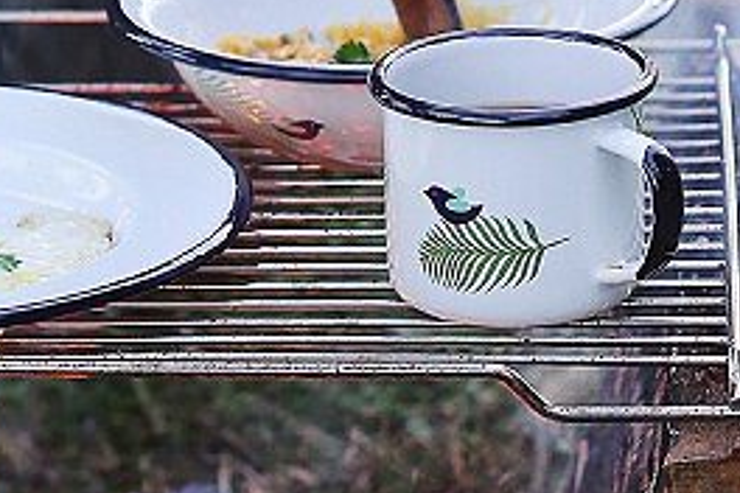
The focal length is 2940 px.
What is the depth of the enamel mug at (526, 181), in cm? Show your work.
Endpoints: (383, 183), (682, 183)
Real size ≈ 19.5 cm
Apparent size = 682 - 383 = 299 px
Depth = focal length × real size / apparent size = 2940 × 19.5 / 299 = 191.7 cm
